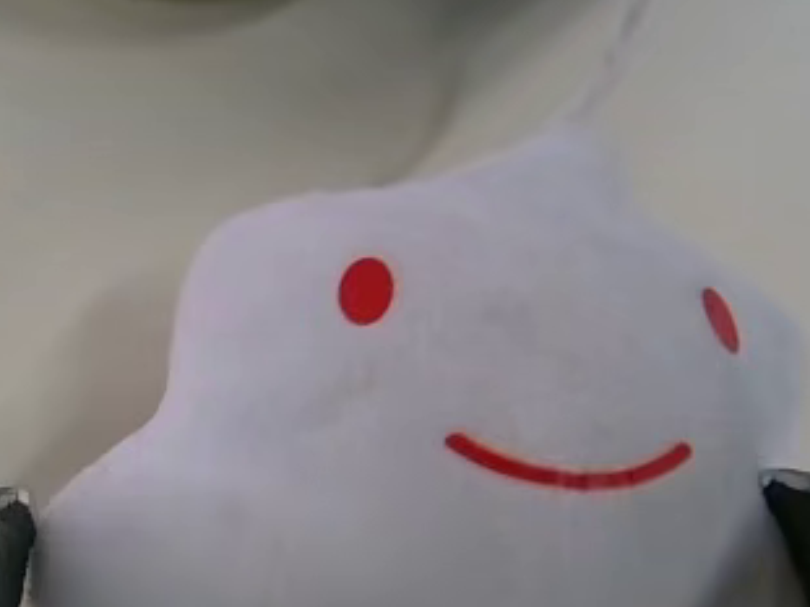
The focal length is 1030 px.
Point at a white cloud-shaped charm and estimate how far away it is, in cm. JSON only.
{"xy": [431, 574], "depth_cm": 9.1}
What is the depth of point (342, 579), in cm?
9.2
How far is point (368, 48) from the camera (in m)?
0.193
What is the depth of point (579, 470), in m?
0.093
